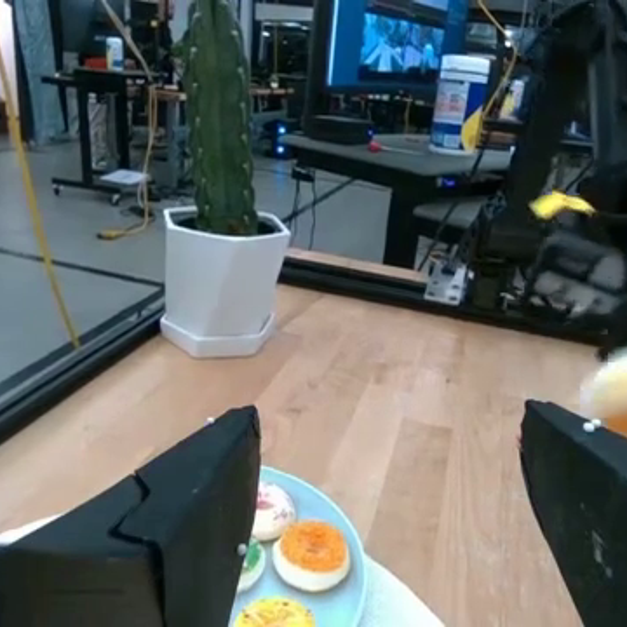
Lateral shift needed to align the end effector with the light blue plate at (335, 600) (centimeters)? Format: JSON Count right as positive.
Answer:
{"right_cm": -1.0}
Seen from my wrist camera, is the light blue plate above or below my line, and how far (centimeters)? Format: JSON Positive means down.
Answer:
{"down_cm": 22.4}
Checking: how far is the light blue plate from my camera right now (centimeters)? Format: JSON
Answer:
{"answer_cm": 34.5}
